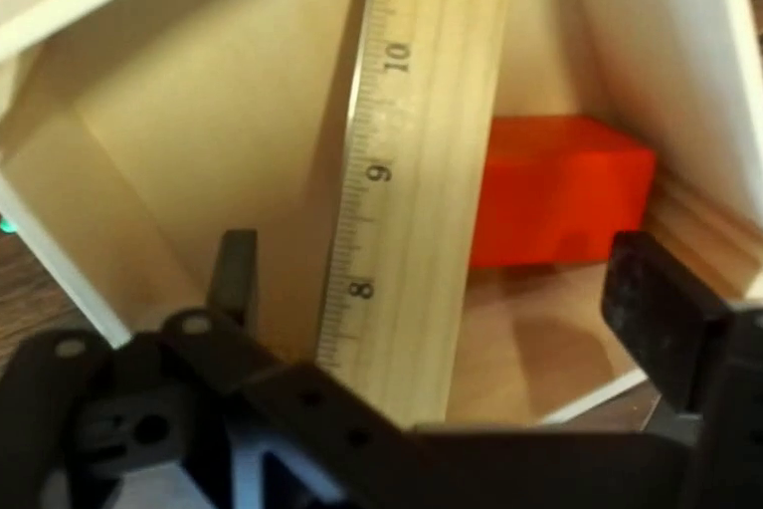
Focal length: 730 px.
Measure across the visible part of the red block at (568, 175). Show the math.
Real size ≈ 4.0 cm
Opposite edges: (555, 263), (577, 116)
Size in the image = √((577 − 555)² + (263 − 116)²) = 149 px
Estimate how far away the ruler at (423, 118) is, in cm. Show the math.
Real size ≈ 3.1 cm
Opposite edges: (349, 107), (490, 129)
Size in the image = √((490 − 349)² + (129 − 107)²) = 143 px
Depth = focal length × real size ÷ size in the image = 730 × 3.1 ÷ 143 = 15.8 cm
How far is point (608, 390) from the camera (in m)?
0.163
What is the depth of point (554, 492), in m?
0.085
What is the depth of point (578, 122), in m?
0.192
